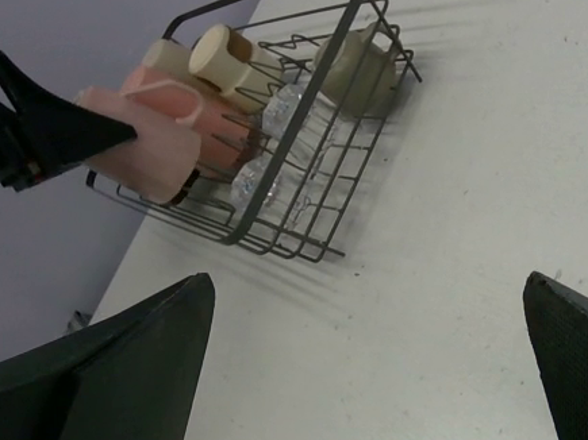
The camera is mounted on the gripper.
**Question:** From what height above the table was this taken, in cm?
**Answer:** The lens's height over the table is 30.0 centimeters.

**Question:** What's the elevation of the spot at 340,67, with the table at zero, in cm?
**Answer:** Relative to the table, the height of the spot at 340,67 is 7.5 centimeters.

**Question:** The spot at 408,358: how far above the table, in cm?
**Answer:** Relative to the table, the height of the spot at 408,358 is 0.0 centimeters.

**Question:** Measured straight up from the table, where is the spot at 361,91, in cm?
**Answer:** The spot at 361,91 is 4.8 centimeters above the table.

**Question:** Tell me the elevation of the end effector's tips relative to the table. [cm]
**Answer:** The fingertips are 19.6 centimeters off the table.

